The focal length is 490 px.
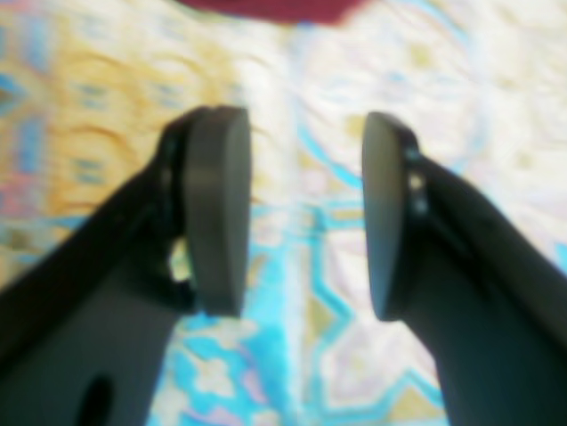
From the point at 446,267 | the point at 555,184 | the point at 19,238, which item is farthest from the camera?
the point at 555,184

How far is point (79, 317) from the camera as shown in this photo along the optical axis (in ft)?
0.218

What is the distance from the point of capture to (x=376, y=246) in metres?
0.104

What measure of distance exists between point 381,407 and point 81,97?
6.37 inches

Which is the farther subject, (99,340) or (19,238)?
(19,238)

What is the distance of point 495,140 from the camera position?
204 millimetres

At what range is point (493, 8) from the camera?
20.9 cm

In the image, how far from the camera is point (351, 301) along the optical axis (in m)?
0.190

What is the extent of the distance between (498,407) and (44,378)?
0.200ft

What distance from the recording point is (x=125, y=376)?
8.1cm

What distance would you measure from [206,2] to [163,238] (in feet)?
0.436

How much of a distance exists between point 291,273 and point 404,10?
121mm

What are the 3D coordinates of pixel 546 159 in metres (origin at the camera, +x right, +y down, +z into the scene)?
(0.114, -0.023, 0.206)

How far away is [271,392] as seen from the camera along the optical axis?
0.184m

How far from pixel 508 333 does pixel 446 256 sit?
0.060 feet

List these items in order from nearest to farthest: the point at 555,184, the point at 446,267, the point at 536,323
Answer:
the point at 536,323, the point at 446,267, the point at 555,184

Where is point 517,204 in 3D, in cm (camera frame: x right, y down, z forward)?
(9.9, -0.4, 20.3)

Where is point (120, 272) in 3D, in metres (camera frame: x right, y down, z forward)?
(-0.024, 0.009, 0.075)

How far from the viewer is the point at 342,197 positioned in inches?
7.60

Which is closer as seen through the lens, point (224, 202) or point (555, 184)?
point (224, 202)

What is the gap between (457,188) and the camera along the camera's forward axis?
3.41 inches

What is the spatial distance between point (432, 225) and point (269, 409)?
12.5 centimetres
